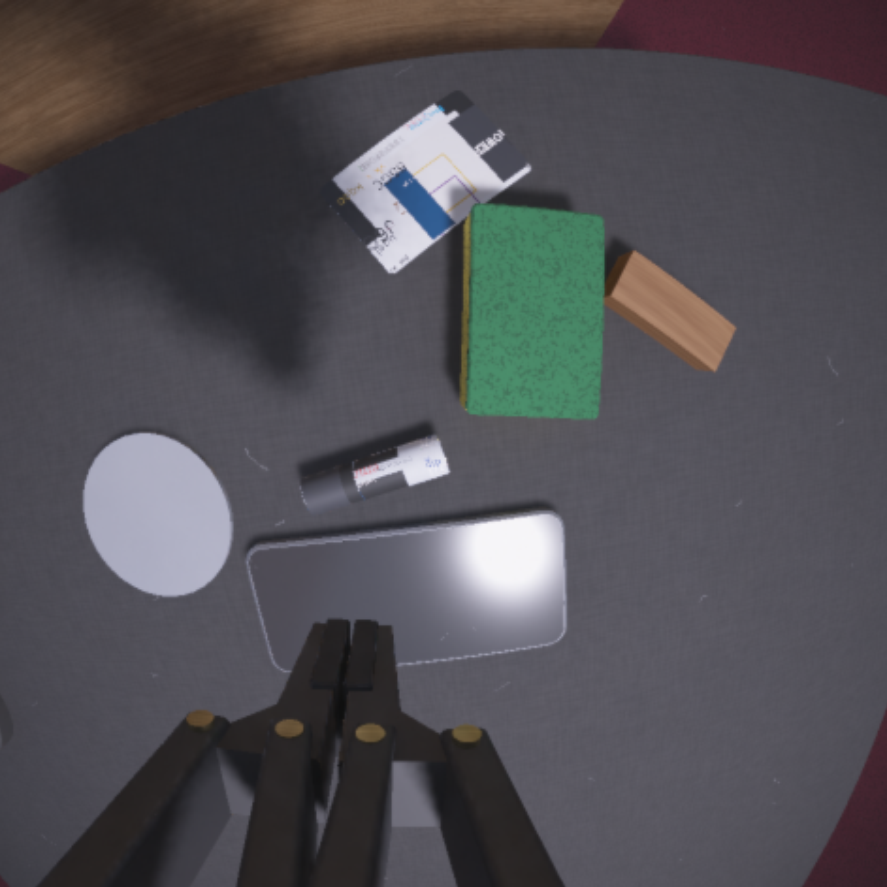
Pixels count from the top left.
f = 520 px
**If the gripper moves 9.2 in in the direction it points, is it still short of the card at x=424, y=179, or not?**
no

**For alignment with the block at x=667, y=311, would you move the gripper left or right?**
right

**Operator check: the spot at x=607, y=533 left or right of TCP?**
right

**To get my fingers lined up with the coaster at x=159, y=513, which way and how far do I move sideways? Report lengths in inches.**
4.4 in left

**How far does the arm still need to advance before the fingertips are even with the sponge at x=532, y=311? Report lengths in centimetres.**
roughly 9.7 cm

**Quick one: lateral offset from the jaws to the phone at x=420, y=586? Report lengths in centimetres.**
2.1 cm right

